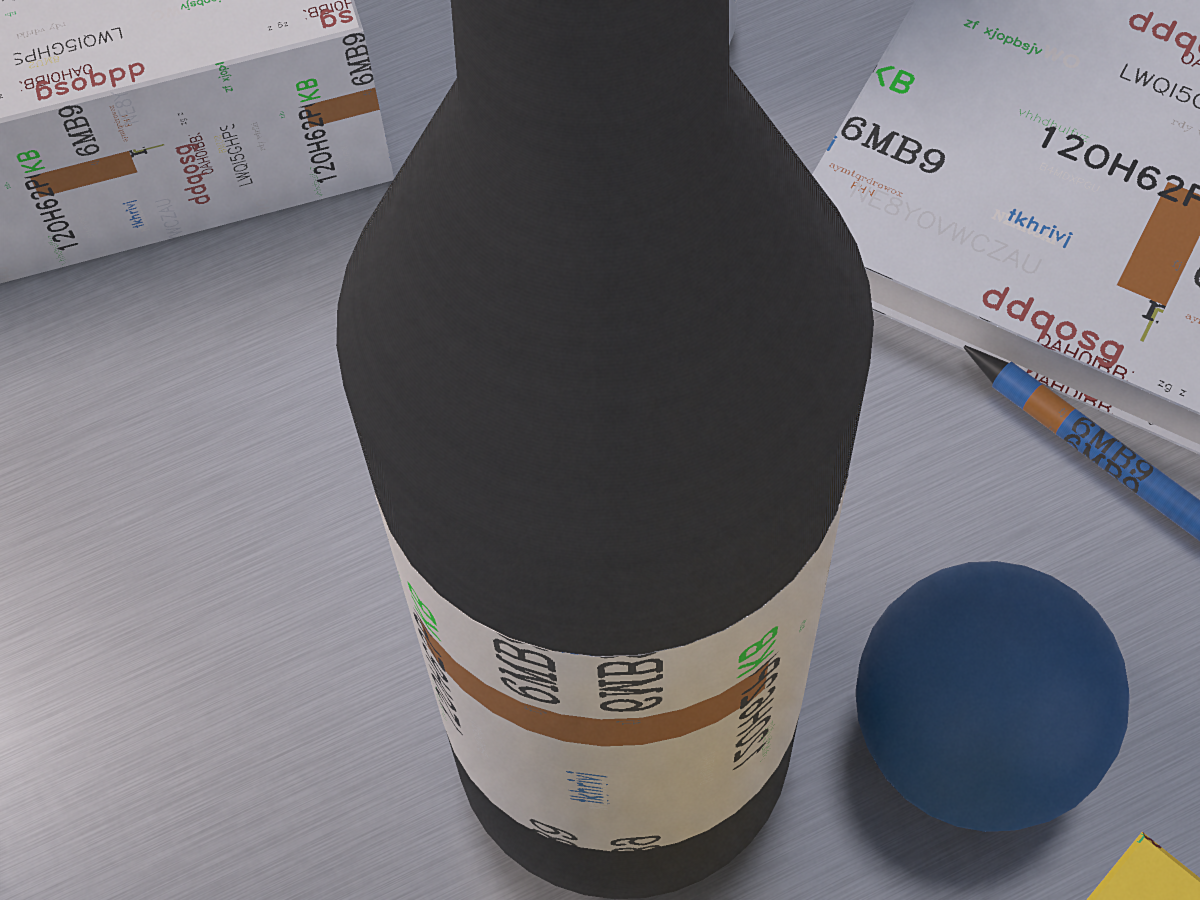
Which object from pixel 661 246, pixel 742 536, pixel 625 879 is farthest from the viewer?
pixel 625 879

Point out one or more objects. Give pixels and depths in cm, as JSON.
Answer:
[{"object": "ball", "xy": [992, 696], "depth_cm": 38.9}]

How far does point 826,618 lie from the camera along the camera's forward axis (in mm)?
456

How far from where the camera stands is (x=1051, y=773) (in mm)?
392

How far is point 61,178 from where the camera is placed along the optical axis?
47.2 centimetres

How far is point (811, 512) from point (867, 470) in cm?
19.5

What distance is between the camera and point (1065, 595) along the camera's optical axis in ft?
1.326

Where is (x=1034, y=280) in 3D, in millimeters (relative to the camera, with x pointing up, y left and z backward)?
(41, -105, -474)

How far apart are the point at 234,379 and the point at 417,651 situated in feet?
0.285

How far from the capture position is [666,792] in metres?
0.360

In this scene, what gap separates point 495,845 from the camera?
43.4 centimetres

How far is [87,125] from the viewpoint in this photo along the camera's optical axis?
1.503 ft

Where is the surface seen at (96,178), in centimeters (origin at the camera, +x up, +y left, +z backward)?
(6.6, 12.2, -47.6)

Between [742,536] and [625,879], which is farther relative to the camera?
[625,879]

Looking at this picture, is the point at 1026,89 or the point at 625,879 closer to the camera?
the point at 625,879

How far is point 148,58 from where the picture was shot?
45.5 centimetres

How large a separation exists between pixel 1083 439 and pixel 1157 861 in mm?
217

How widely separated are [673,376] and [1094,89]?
11.52 inches
